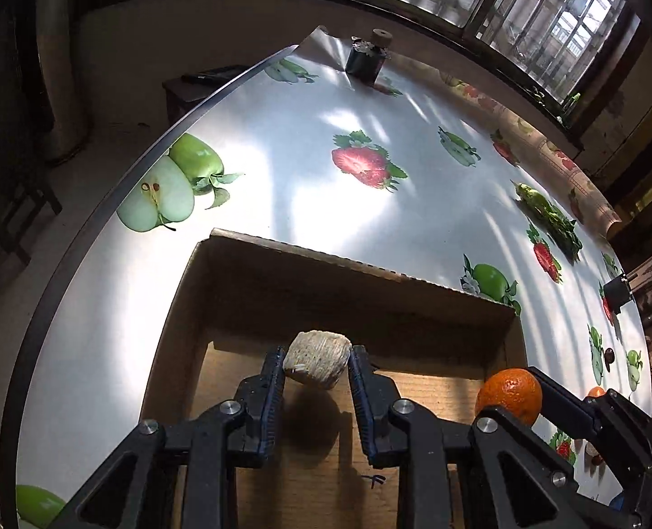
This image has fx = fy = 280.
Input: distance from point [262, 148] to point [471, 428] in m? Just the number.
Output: 0.237
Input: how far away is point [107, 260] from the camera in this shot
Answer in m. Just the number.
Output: 0.115
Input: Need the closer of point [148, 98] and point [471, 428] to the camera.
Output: point [471, 428]
